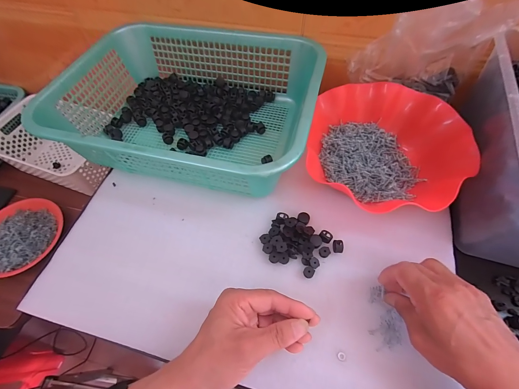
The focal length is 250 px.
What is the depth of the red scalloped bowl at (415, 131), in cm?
36.5
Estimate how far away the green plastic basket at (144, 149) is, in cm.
40.2
